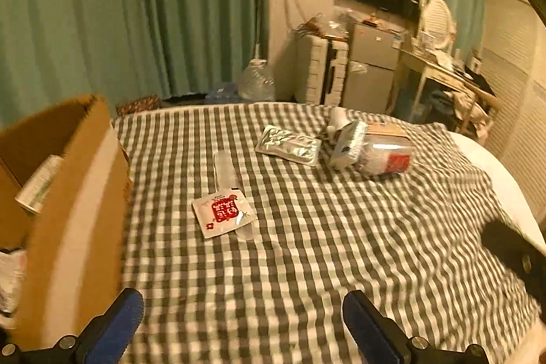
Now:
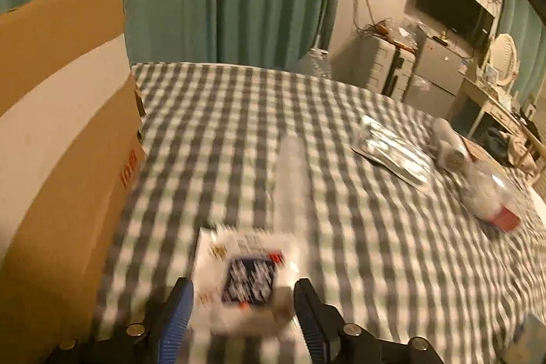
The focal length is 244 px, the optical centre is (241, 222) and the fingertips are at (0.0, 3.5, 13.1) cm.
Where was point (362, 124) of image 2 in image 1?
[264, 131]
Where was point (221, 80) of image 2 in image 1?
[169, 124]
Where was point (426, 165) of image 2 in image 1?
[313, 146]
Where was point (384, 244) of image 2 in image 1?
[273, 201]
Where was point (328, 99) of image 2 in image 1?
[241, 120]
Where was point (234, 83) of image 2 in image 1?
[177, 124]
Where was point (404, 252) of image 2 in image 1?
[288, 203]
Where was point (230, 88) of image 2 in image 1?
[175, 128]
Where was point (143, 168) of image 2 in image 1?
[133, 189]
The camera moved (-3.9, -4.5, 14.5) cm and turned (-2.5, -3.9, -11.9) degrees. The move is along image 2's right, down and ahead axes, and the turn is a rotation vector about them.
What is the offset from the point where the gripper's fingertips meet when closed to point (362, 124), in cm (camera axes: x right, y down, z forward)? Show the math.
In image 1: (264, 131)
Lens distortion: too large to triangulate
Estimated depth ≈ 23.8 cm
Right of the camera ≈ 13.9 cm
Down from the camera ≈ -11.2 cm
From the fingertips = (right, down, depth) − fingertips = (13.9, -11.2, 23.8) − (0.0, 3.5, 13.1) = (13.9, -14.7, 10.7) cm
If I closed now, would that point be between the fingertips? no
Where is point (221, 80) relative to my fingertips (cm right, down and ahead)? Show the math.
In image 1: (169, 124)
Lens distortion: too large to triangulate
Estimated depth ≈ 26.7 cm
Right of the camera ≈ -2.6 cm
Down from the camera ≈ -17.7 cm
From the fingertips = (right, down, depth) − fingertips = (-2.6, -17.7, 26.7) − (0.0, 3.5, 13.1) = (-2.6, -21.2, 13.6) cm
If I closed now, would that point be between the fingertips? no
